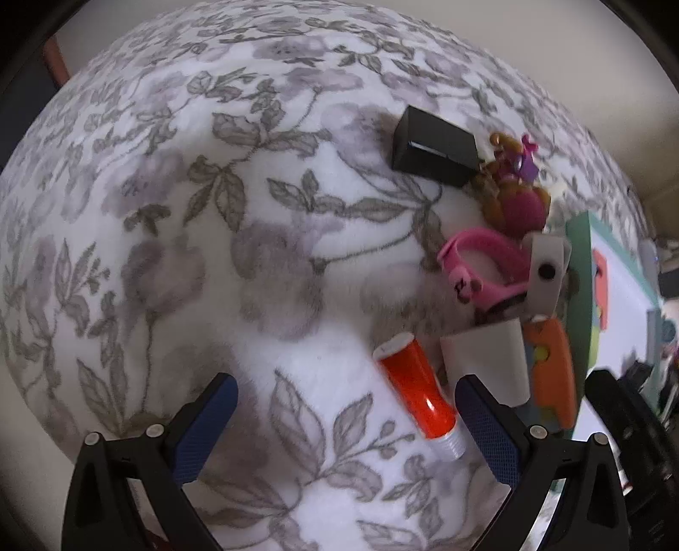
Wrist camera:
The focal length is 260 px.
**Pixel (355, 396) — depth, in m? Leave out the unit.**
0.118

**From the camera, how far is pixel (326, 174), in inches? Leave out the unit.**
5.8

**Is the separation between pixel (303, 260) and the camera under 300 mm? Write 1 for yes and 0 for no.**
1

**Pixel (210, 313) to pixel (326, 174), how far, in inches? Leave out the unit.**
4.0

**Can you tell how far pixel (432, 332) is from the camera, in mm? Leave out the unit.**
131

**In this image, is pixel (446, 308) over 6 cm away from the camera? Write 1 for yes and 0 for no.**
1

